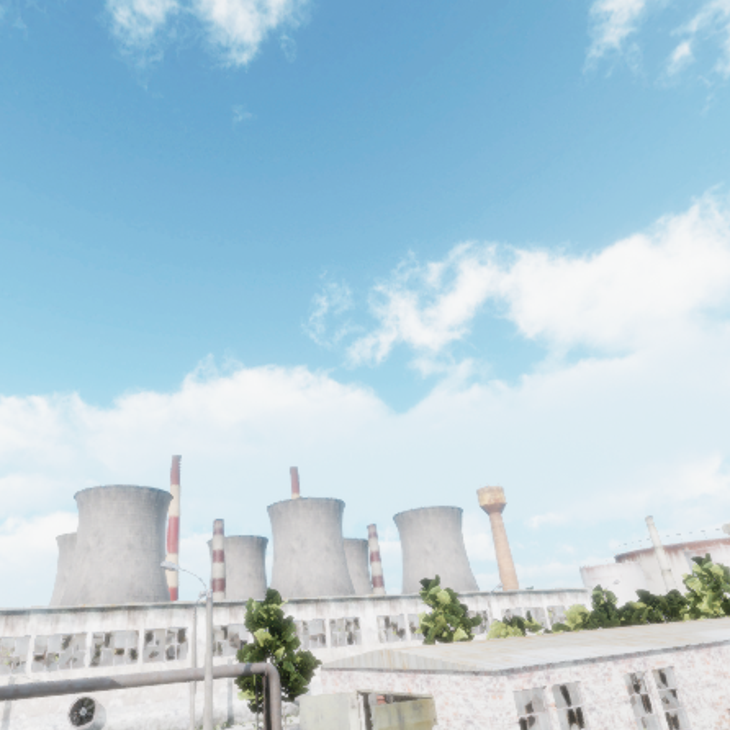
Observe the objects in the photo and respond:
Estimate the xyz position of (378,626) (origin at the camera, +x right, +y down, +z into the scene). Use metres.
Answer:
(1.17, 29.17, 56.38)

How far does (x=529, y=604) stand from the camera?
217 feet

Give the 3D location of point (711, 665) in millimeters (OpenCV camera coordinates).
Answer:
(15680, 13992, 25031)

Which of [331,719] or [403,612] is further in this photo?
[403,612]

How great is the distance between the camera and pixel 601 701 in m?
20.3

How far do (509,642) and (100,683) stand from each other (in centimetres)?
1963

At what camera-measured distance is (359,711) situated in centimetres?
2375

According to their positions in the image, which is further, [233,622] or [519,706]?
[233,622]

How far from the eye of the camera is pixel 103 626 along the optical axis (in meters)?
39.2

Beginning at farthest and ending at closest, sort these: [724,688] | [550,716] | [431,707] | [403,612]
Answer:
1. [403,612]
2. [724,688]
3. [431,707]
4. [550,716]

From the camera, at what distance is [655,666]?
22.9 metres

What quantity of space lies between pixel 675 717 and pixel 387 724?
26153mm

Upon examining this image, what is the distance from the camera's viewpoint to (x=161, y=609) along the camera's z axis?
1659 inches

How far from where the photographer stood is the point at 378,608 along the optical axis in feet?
177

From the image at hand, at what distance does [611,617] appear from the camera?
46284 millimetres

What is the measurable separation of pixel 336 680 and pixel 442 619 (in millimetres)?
13815

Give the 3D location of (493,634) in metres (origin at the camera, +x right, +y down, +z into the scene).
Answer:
(9.67, 21.15, 40.54)

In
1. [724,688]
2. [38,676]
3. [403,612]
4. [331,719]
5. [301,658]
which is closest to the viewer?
[331,719]

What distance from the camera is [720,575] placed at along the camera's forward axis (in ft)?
189

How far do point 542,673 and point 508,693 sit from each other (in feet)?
6.48

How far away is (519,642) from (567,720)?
570 inches

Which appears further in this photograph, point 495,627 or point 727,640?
point 495,627

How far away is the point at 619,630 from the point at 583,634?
303 centimetres
